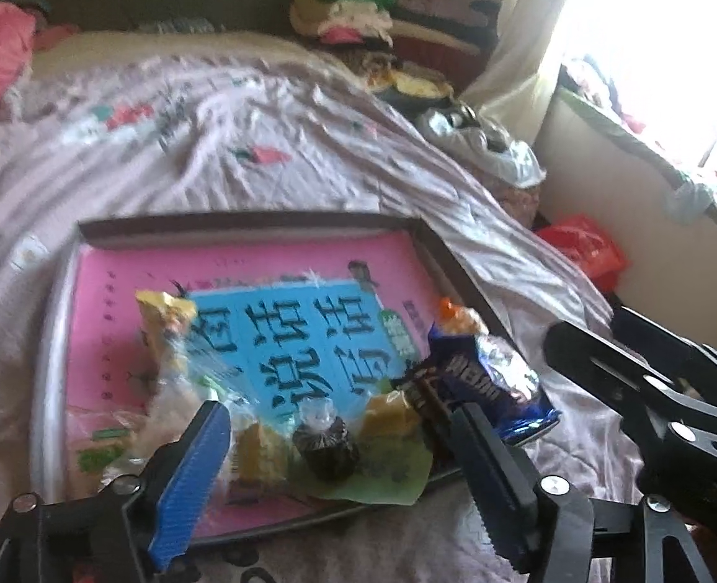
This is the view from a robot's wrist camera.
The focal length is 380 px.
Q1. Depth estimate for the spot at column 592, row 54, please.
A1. 1.481 meters, roughly.

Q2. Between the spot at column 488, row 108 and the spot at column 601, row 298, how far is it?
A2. Estimated: 1.394 meters.

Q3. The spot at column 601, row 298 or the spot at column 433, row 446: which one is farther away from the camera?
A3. The farther one is the spot at column 601, row 298.

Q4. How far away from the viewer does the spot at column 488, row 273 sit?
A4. Approximately 0.372 meters.

